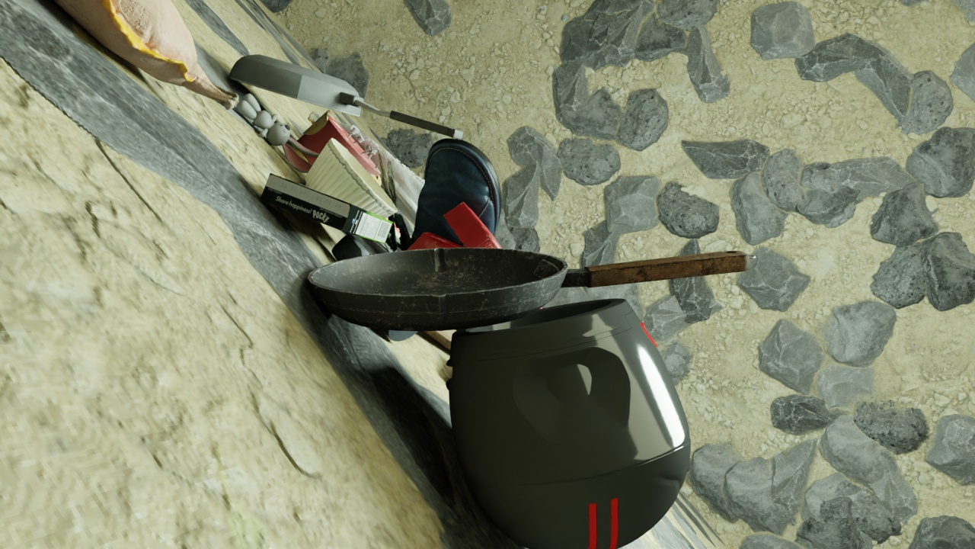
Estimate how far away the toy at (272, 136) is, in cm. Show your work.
Edges: (240, 100), (311, 164)
Actual size ≈ 11.5 cm
Size in the image = √((311 − 240)² + (164 − 100)²) = 96 px
Focal length ≈ 700 px
Depth = focal length × actual size / size in the image = 700 × 11.5 / 96 = 83.9 cm
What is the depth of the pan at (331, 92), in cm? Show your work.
Edges: (234, 64), (462, 132)
Actual size ≈ 31.4 cm
Size in the image = √((462 − 234)² + (132 − 64)²) = 238 px
Depth = focal length × actual size / size in the image = 700 × 31.4 / 238 = 92.4 cm
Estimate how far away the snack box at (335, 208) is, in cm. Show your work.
Edges: (265, 186), (390, 235)
Actual size ≈ 13.1 cm
Size in the image = √((390 − 265)² + (235 − 186)²) = 134 px
Depth = focal length × actual size / size in the image = 700 × 13.1 / 134 = 68.4 cm
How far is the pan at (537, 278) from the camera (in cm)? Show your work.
Edges: (309, 292), (745, 270)
Actual size ≈ 35.0 cm
Size in the image = √((745 − 309)² + (292 − 270)²) = 437 px
Depth = focal length × actual size / size in the image = 700 × 35.0 / 437 = 56.1 cm
